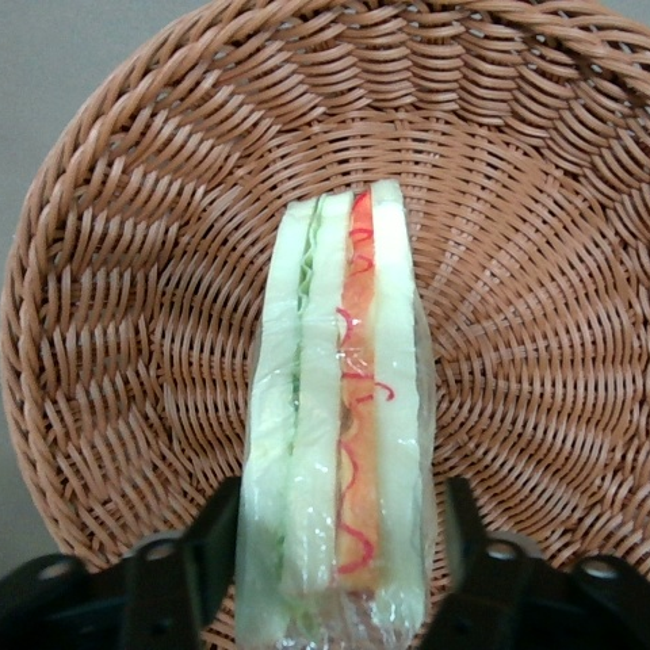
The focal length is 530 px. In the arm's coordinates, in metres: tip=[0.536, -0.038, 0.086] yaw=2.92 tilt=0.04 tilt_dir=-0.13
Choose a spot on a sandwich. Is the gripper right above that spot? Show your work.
Sandwich: pixel (345, 434)
Going straight down, the gripper lands at: (349, 500)
Error right in the image ~ 0.001 m
Error up in the image ~ 0.027 m
Image right, in the arm's axes = (cos(yaw), sin(yaw)) = (cos(2.92), sin(2.92)) = (-0.976, 0.220)
Image up, in the arm's axes = (-sin(yaw), cos(yaw)) = (-0.220, -0.976)
Move = error right * image right + error up * image up = 0.001 * (-0.976, 0.220) + 0.027 * (-0.220, -0.976) = (-0.007, -0.026) m
Target = tip + move = (0.536, -0.038) + (-0.007, -0.026) = (0.529, -0.064) m
Length of the move = sqrt((-0.007)**2 + (-0.026)**2) = 0.027 m
Lined up (within 0.02 m)? 0.027 >= 0.02, so no
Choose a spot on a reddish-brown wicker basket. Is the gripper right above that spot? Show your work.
Reddish-brown wicker basket: pixel (601, 271)
Going straight down, the gripper lands at: (349, 500)
Error right in the image ~ 0.100 m
Error up in the image ~ 0.066 m
Image right, in the arm's axes = (cos(yaw), sin(yaw)) = (cos(2.92), sin(2.92)) = (-0.976, 0.220)
Image up, in the arm's axes = (-sin(yaw), cos(yaw)) = (-0.220, -0.976)
Move = error right * image right + error up * image up = 0.100 * (-0.976, 0.220) + 0.066 * (-0.220, -0.976) = (-0.112, -0.042) m
Target = tip + move = (0.536, -0.038) + (-0.112, -0.042) = (0.424, -0.080) m
Length of the move = sqrt((-0.112)**2 + (-0.042)**2) = 0.120 m
Lined up (within 0.02 m)? 0.120 >= 0.02, so no
